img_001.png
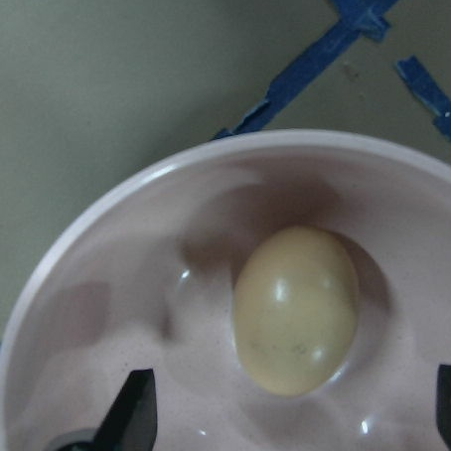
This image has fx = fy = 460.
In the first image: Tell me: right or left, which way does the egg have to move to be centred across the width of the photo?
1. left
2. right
1.
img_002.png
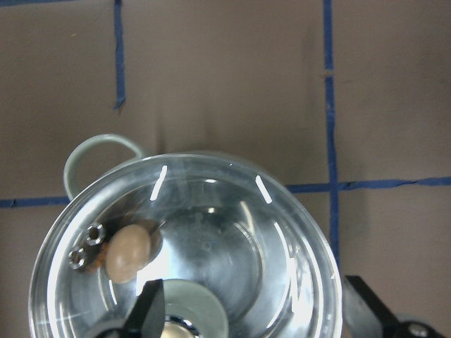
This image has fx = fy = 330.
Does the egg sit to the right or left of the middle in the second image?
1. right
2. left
2.
